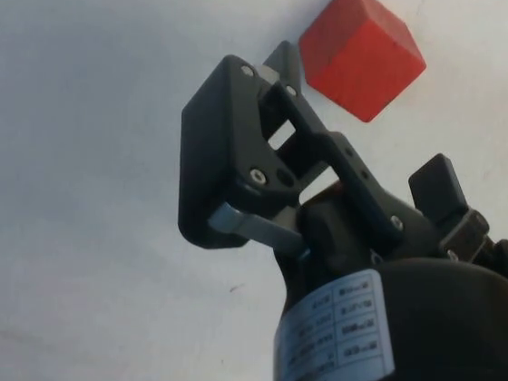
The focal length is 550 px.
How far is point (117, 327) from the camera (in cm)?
52.6
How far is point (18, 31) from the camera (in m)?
0.325
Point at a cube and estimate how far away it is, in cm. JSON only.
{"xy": [359, 53], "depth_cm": 29.4}
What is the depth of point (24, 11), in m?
0.318
